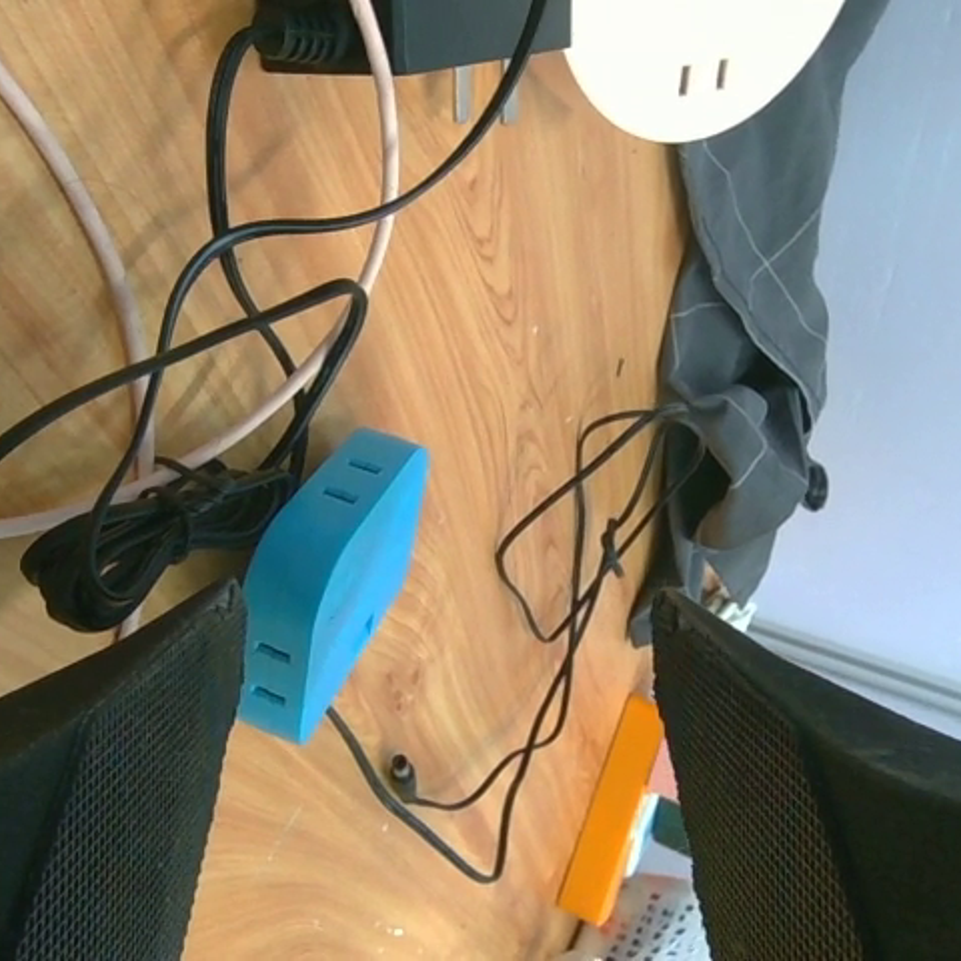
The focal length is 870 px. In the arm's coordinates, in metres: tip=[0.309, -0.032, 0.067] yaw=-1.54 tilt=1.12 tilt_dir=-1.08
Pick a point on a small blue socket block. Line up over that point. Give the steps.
Small blue socket block: pixel (331, 561)
Where the gripper would land: (297, 549)
Gap right in the image ~ 0.004 m
Gap up in the image ~ -0.003 m
Image right, in the arm's axes = (cos(yaw), sin(yaw)) = (cos(-1.54), sin(-1.54)) = (0.031, -1.000)
Image up, in the arm's axes = (-sin(yaw), cos(yaw)) = (1.000, 0.031)
Move = gap right * image right + gap up * image up = 0.004 * (0.031, -1.000) + (-0.003) * (1.000, 0.031) = (-0.003, -0.004) m
Target = tip + move = (0.309, -0.032) + (-0.003, -0.004) = (0.306, -0.036) m
Length of the move = sqrt((-0.003)**2 + (-0.004)**2) = 0.005 m
Lined up to begin with (within 0.02 m)? 0.005 < 0.02, so yes
